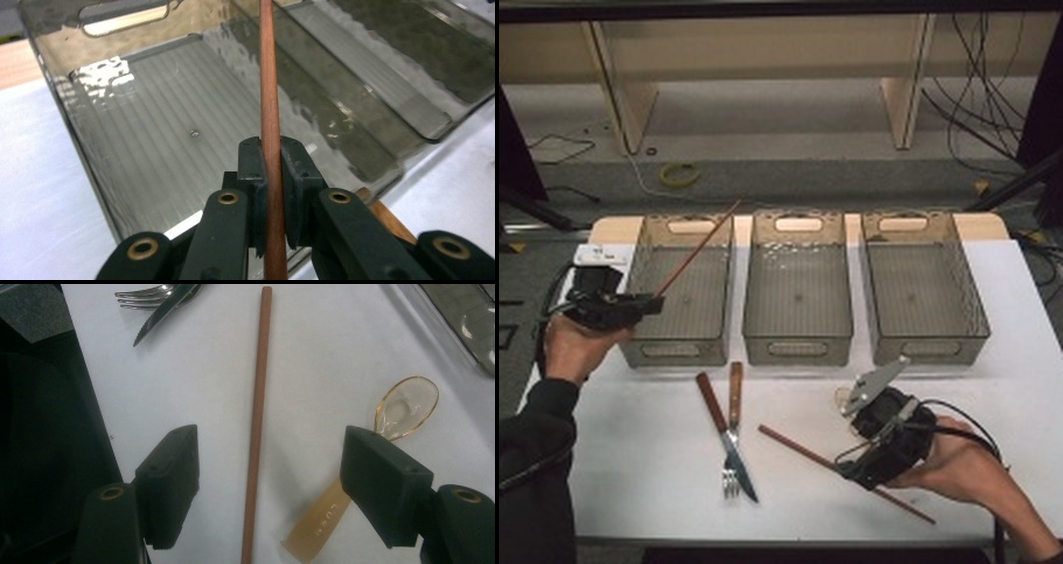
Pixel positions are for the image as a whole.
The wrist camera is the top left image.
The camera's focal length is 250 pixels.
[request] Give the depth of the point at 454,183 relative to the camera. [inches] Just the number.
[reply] 9.5
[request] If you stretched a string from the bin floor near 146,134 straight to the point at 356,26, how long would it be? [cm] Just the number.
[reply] 29.8
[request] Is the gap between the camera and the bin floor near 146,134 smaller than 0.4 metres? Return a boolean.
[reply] True
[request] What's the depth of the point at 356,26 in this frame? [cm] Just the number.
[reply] 33.5
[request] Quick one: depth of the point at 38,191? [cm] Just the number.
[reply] 19.0
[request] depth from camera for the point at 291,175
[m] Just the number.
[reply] 0.083
